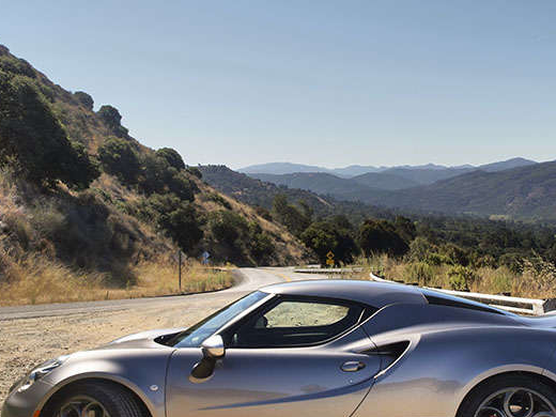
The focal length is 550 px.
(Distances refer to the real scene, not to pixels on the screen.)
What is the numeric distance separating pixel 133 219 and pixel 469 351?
38.2 metres

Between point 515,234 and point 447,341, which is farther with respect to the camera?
point 515,234

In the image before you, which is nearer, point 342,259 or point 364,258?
point 364,258

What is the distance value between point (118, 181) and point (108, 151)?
3859 mm

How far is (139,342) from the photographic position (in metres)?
4.00

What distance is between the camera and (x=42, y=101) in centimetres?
3222

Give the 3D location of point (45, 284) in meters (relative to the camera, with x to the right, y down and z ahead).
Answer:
(-8.05, 2.71, 20.01)

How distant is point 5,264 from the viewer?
19.7 m

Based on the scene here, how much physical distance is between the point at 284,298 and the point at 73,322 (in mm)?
9348

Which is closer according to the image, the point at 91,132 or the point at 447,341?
the point at 447,341

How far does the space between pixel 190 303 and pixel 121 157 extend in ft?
154

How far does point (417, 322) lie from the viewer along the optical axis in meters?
3.64

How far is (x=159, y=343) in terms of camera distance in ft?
12.9

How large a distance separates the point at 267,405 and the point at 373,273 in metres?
14.6

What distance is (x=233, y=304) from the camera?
4202 mm

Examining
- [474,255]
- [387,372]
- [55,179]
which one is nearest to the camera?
[387,372]

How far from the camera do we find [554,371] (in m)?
3.37

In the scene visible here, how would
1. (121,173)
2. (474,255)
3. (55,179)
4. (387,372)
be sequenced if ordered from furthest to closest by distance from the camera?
(121,173)
(55,179)
(474,255)
(387,372)

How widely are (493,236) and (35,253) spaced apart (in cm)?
5170

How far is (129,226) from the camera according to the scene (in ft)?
124

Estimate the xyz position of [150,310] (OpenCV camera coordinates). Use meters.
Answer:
(-3.43, 2.79, 15.23)

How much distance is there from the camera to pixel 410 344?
11.5ft

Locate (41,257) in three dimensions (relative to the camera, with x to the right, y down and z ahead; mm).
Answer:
(-9289, 1968, 22741)
